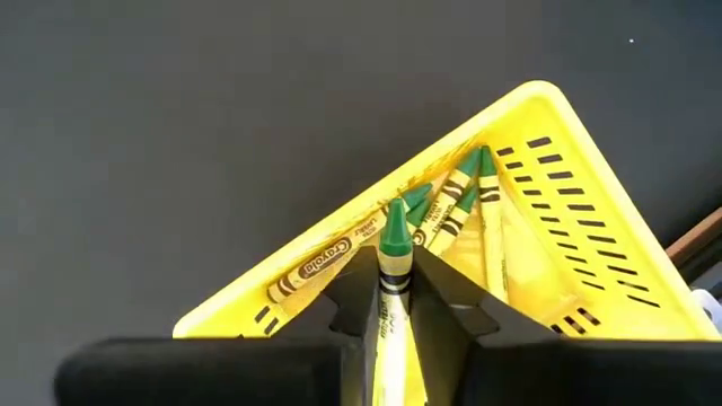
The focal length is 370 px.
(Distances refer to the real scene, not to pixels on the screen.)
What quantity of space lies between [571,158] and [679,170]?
0.09m

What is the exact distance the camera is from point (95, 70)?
17.0 cm

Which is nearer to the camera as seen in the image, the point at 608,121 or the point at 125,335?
the point at 608,121

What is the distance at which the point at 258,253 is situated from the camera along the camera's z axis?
7.02 inches

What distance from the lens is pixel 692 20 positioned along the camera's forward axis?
157 millimetres

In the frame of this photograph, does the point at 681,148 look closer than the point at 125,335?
Yes

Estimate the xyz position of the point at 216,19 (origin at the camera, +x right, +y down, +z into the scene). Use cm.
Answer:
(-6.5, -8.2, 16.5)

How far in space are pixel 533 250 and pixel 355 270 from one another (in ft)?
0.38

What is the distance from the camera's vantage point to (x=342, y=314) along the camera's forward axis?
0.217 ft

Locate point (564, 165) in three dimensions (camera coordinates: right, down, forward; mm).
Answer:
(69, -12, 122)

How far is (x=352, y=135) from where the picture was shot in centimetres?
17.0

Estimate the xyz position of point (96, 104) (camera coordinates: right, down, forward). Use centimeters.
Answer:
(-12.5, -4.6, 17.2)

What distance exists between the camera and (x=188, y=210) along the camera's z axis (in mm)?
177

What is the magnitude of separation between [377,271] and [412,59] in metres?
0.11

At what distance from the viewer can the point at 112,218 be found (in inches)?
7.06

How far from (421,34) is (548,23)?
0.06 meters

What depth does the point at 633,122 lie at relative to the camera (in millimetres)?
163

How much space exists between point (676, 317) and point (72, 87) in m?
0.26

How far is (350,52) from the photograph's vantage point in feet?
0.54

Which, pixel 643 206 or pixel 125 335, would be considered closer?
pixel 643 206

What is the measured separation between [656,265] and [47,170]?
255 millimetres
